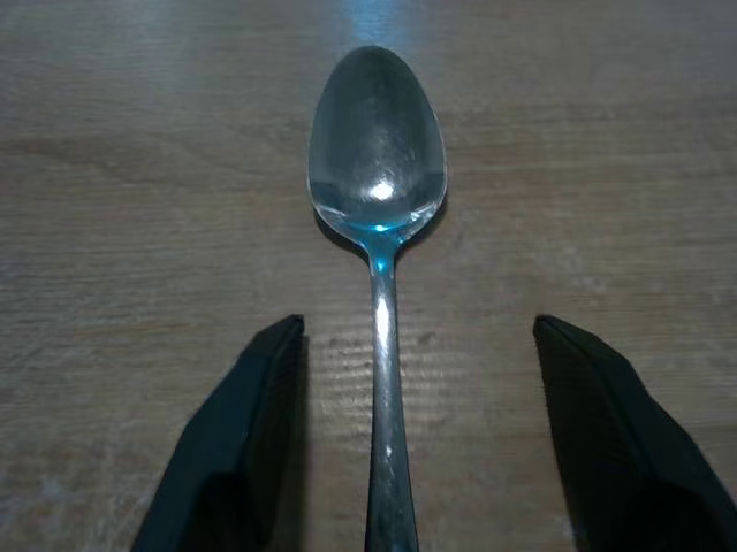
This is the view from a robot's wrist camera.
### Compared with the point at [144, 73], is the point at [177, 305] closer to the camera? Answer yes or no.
yes

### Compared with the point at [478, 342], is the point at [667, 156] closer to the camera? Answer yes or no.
no

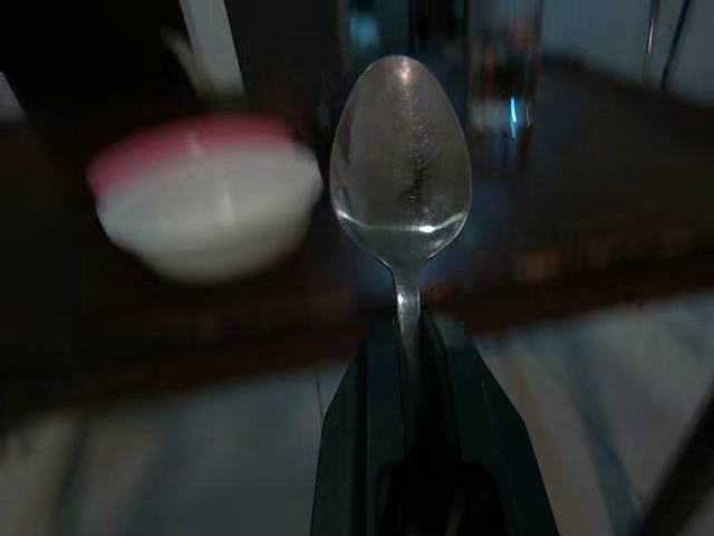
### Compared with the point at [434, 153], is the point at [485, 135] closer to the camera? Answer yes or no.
no

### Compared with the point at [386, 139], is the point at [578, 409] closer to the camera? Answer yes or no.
no

